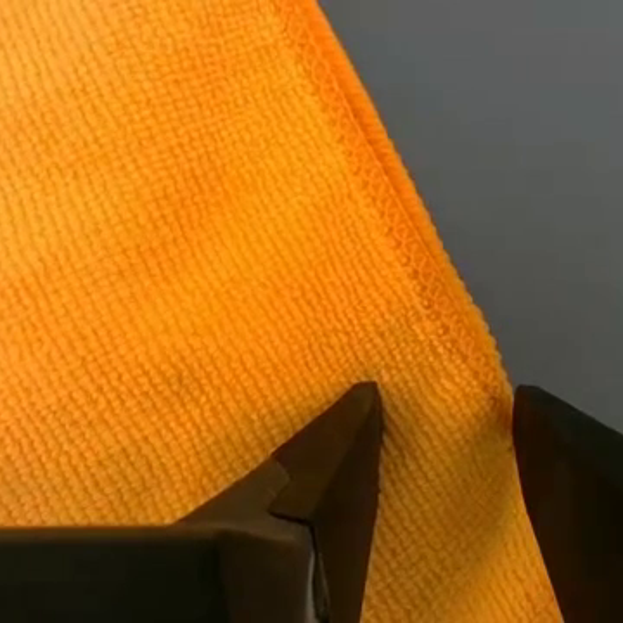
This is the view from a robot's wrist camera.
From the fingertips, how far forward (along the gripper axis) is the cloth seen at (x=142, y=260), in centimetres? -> 0.8
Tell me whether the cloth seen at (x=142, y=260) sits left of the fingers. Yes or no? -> yes
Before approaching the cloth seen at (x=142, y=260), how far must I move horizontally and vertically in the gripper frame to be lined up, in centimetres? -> left 5.8, up 2.9
